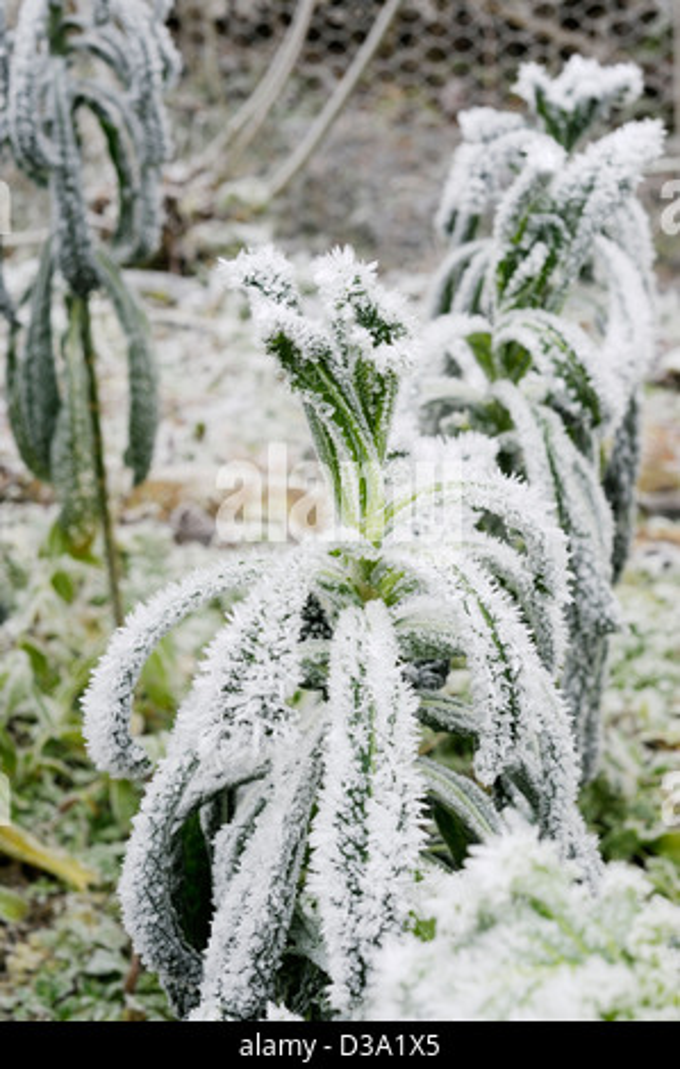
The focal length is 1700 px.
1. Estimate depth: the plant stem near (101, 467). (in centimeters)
165.4
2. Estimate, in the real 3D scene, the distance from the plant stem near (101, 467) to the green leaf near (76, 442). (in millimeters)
35
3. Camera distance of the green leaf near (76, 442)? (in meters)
1.639
